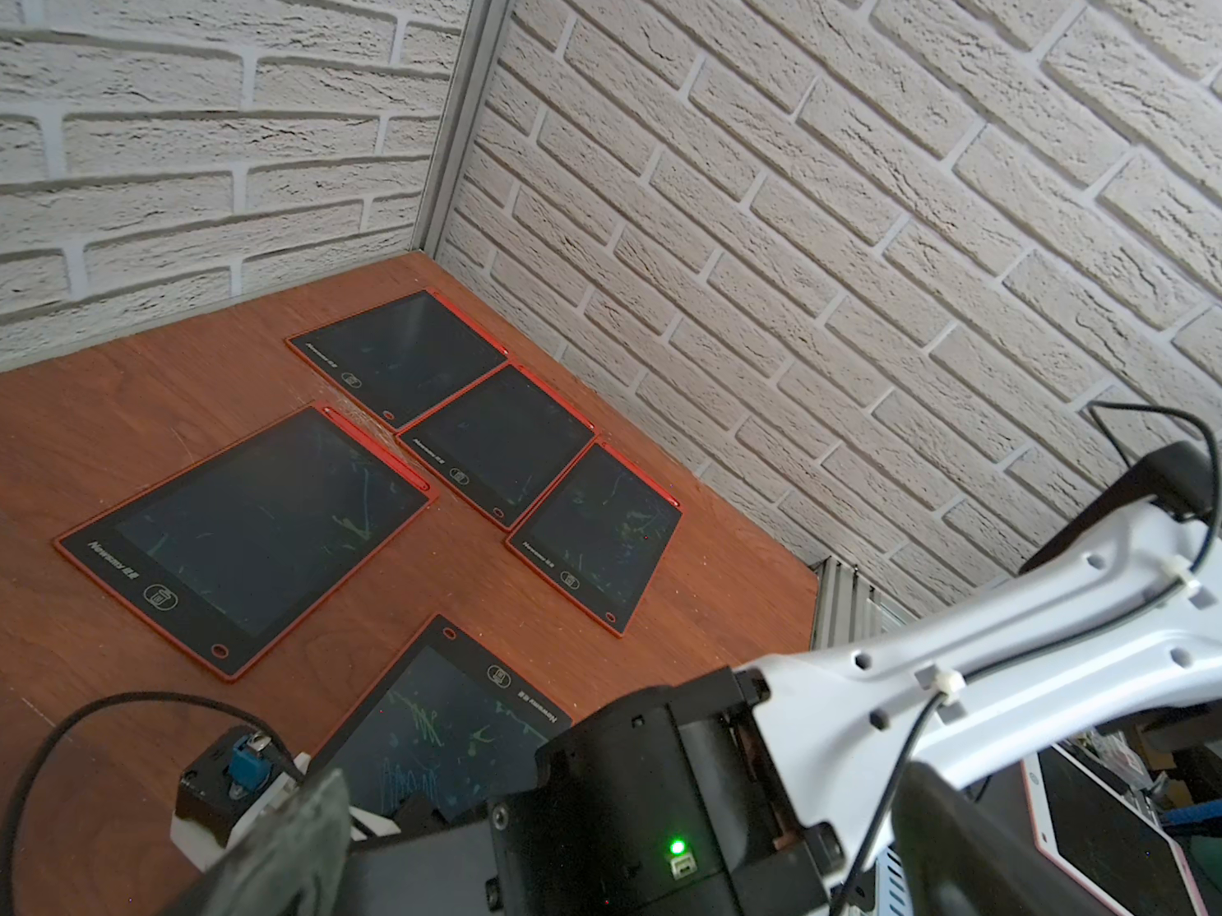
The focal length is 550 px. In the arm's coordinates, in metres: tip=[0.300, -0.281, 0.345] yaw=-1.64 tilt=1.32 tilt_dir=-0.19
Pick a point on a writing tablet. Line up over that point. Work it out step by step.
Writing tablet: pixel (219, 553)
Where the gripper would land: below the picture
Gap right in the picture ≈ -0.172 m
Gap up in the picture ≈ 0.219 m
Picture right, in the arm's axes = (cos(yaw), sin(yaw)) = (cos(-1.64), sin(-1.64)) = (-0.069, -0.998)
Picture up, in the arm's axes = (-sin(yaw), cos(yaw)) = (0.998, -0.069)
Move = gap right × picture right + gap up × picture up = -0.172 × (-0.069, -0.998) + 0.219 × (0.998, -0.069) = (0.230, 0.157) m
Target = tip + move = (0.300, -0.281) + (0.230, 0.157) = (0.530, -0.124) m
Distance to move = √(0.230² + 0.157²) = 0.278 m
Lined up to begin with (within 0.02 m)? 0.278 ≥ 0.02, so no
